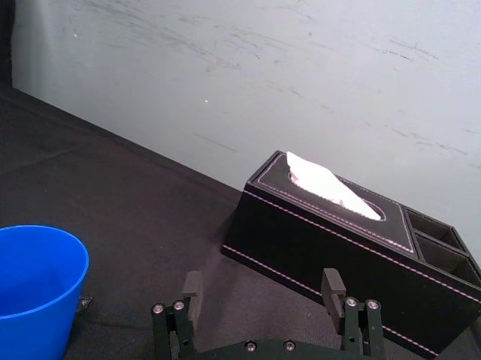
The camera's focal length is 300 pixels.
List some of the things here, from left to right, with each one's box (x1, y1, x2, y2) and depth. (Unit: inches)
- blue plastic cup: [0, 226, 89, 360]; 7.5 in
- black leather tissue box: [222, 152, 481, 358]; 10.3 in
- white tissue: [287, 152, 381, 220]; 12.8 in

